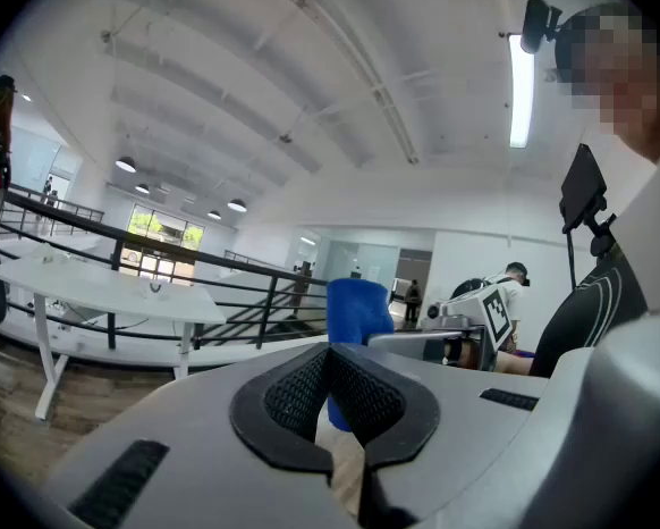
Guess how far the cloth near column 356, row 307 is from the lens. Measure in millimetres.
Approximately 167 mm
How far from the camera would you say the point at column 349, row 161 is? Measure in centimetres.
Approximately 355.5 cm
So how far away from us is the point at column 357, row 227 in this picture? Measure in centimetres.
Approximately 365.8 cm
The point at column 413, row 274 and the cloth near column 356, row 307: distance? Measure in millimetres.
Approximately 5600 mm
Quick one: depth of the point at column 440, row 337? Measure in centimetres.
Approximately 15.2 cm
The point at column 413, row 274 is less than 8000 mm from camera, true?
Yes
